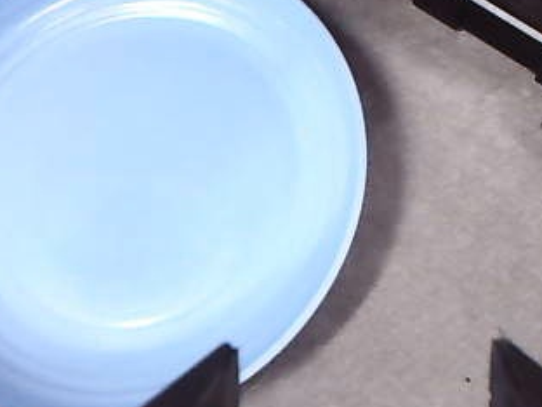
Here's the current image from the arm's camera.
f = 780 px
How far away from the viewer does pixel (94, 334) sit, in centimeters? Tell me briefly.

The depth of pixel (94, 334) is 31.4cm.

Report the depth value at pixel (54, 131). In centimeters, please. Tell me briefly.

From the lens, pixel (54, 131) is about 34.4cm away.

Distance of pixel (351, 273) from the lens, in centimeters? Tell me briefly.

The camera is separated from pixel (351, 273) by 30.9cm.

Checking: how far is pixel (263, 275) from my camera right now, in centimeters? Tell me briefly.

Pixel (263, 275) appears at a camera distance of 30.8cm.

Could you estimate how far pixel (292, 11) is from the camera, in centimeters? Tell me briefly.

Pixel (292, 11) lies at roughly 32.0cm from the camera.

